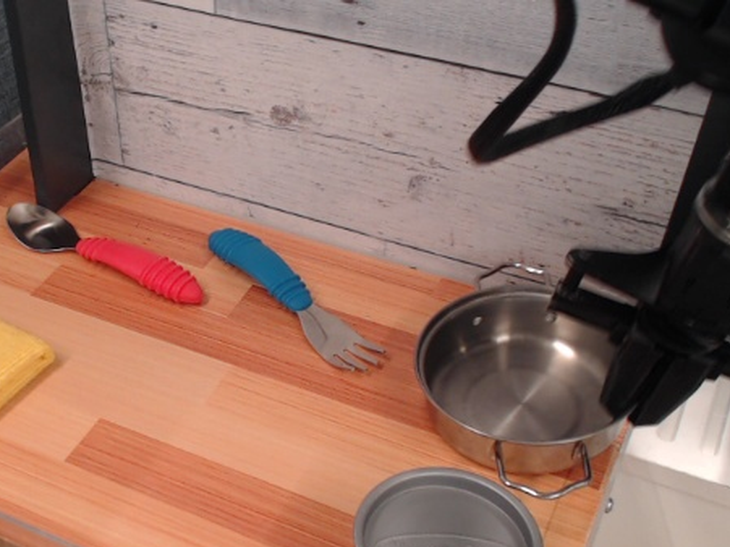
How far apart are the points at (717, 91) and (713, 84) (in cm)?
0.3
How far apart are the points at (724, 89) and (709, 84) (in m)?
0.004
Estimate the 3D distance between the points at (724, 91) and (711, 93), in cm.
0.3
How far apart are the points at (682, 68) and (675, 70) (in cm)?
0.2
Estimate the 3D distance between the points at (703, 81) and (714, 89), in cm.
0.4
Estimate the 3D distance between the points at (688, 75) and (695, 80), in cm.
0.2
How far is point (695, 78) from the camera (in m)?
0.263
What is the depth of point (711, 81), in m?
0.263
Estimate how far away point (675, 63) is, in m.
0.266
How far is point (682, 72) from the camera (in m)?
0.265
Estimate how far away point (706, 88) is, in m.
0.261
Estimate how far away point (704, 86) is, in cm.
26.1
